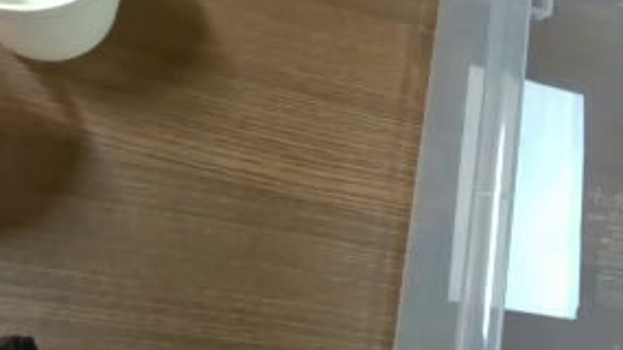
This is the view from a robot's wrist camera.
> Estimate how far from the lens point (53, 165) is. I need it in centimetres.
It's 32.2 centimetres away.
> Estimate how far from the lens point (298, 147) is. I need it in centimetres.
It's 34.6 centimetres away.
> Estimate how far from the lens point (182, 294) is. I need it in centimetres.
It's 32.2 centimetres away.
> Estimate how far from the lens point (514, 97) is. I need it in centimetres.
It's 22.5 centimetres away.
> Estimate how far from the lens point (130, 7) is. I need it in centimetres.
It's 34.3 centimetres away.
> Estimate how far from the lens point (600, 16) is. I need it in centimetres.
It's 39.5 centimetres away.
